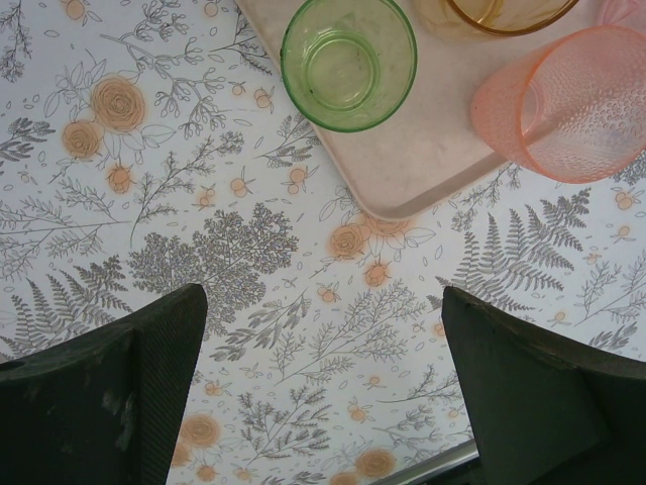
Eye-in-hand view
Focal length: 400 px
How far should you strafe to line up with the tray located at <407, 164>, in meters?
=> Estimate: 0.065 m to the right.
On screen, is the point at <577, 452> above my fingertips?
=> No.
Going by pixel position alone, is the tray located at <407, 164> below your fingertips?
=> No.
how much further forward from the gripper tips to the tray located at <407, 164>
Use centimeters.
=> 16.3 cm forward.
